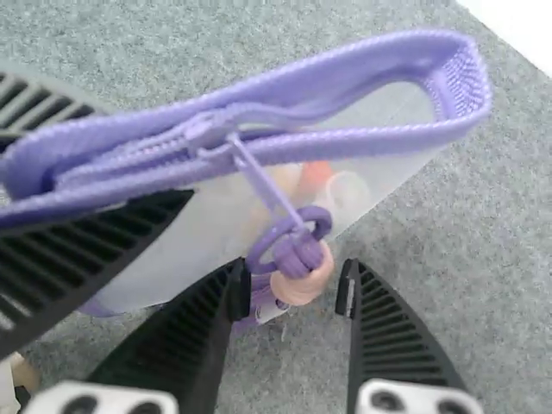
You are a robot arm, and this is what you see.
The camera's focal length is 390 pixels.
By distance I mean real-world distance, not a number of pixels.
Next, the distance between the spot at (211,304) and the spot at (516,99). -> About 38.0cm
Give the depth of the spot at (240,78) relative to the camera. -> About 35.2cm
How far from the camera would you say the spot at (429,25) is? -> About 39.6cm
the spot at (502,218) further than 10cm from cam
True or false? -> True
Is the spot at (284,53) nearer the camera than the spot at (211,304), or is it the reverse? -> The spot at (211,304)
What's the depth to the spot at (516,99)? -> About 37.1cm
